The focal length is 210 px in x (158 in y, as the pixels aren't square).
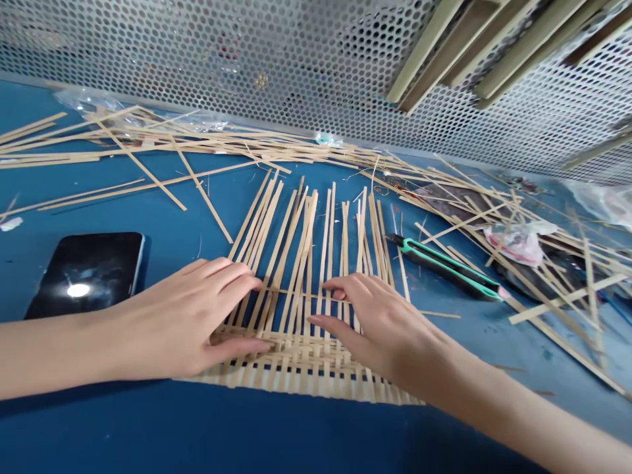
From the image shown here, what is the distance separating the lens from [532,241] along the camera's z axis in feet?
1.239

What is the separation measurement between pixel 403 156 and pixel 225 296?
524 millimetres

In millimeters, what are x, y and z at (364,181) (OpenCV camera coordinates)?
(82, -130, 386)

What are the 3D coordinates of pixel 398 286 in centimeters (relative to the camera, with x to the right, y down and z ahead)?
(9.7, 7.9, 26.8)

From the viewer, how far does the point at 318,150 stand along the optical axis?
40.6cm

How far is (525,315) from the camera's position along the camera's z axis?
300 millimetres

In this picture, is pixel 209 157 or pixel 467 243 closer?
pixel 209 157

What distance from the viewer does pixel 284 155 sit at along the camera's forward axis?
365 mm

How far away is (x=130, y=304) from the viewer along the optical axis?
126 millimetres

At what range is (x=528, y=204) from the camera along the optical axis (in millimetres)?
509

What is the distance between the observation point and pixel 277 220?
10.79 inches

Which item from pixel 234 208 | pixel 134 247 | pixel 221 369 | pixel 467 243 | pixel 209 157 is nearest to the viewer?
pixel 221 369

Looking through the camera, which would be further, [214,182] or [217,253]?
[214,182]

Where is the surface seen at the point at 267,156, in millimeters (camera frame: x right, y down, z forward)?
(-85, -186, 350)

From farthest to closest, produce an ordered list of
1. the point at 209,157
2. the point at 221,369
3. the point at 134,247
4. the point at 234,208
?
the point at 209,157, the point at 234,208, the point at 134,247, the point at 221,369

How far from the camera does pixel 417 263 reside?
304 millimetres

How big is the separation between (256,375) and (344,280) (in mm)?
128

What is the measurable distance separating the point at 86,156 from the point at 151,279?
0.270 metres

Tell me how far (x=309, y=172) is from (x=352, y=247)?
0.192 meters

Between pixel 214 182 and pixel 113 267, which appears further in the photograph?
pixel 214 182

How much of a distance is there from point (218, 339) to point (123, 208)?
0.225 meters

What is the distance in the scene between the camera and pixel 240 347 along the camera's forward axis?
0.494 feet

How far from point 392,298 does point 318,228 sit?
14.7 cm
